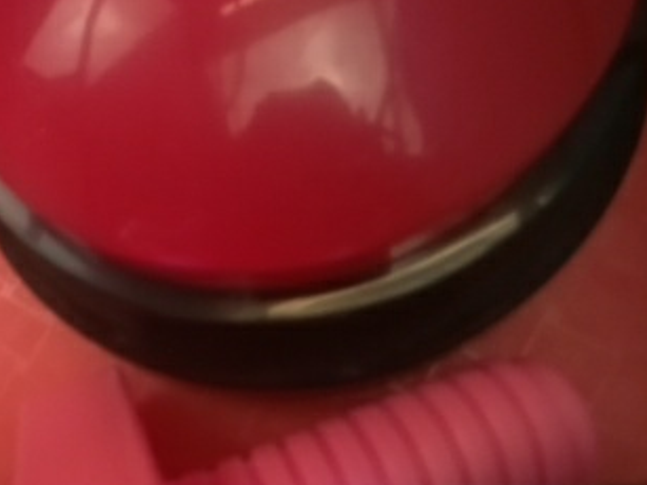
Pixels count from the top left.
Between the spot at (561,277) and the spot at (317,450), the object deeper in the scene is the spot at (561,277).
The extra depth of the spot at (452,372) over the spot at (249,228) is 2.7 cm.
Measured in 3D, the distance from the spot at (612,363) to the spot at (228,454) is 4.8 cm.
